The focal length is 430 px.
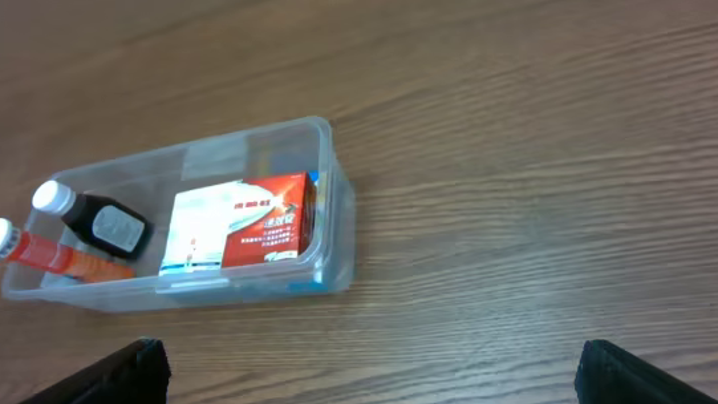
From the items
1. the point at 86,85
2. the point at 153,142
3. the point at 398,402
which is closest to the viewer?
the point at 398,402

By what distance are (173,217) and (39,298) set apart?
0.136 metres

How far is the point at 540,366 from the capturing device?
0.310m

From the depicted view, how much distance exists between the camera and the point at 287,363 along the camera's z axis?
376 millimetres

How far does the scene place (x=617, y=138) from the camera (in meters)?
0.370

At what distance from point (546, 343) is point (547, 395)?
0.036m

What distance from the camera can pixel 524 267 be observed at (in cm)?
34.6

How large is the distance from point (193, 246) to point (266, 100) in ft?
0.730

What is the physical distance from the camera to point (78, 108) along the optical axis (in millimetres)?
686

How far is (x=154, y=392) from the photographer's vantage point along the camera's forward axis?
0.092m

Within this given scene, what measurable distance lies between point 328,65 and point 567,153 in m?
0.302

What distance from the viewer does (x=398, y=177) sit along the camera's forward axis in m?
0.428

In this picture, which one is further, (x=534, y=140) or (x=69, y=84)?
(x=69, y=84)

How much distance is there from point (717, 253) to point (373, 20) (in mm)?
437

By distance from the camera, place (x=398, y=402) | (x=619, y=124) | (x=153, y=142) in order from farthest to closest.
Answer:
(x=153, y=142), (x=619, y=124), (x=398, y=402)

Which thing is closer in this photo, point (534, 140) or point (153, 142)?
point (534, 140)

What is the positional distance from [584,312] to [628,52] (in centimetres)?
26.0

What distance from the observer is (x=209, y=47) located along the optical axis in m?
0.646

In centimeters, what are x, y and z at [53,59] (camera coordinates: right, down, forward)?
(-54.5, -25.5, 77.4)

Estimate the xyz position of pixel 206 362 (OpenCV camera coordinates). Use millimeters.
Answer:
(-143, 150, 403)

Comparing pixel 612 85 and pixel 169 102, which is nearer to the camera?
pixel 612 85

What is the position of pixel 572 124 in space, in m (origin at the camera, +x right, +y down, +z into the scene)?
(0.196, -0.071, 0.391)

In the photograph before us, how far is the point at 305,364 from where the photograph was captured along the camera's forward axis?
0.370 m
